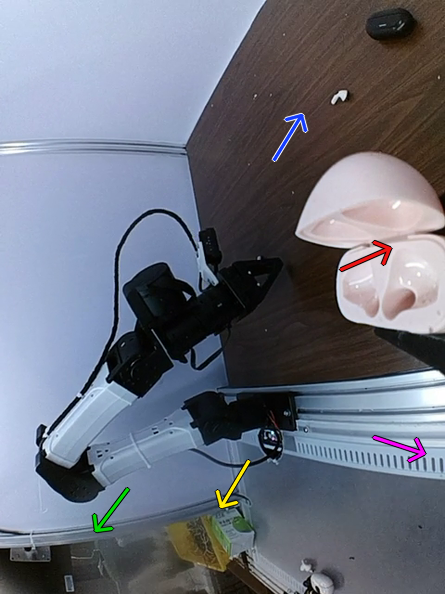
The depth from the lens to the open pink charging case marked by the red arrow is 3 inches.
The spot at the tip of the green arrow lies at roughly 21 inches from the camera.
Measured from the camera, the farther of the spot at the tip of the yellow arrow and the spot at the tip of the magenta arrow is the spot at the tip of the yellow arrow.
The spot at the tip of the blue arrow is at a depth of 17 inches.
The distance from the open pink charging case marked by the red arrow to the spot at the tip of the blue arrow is 18 inches.
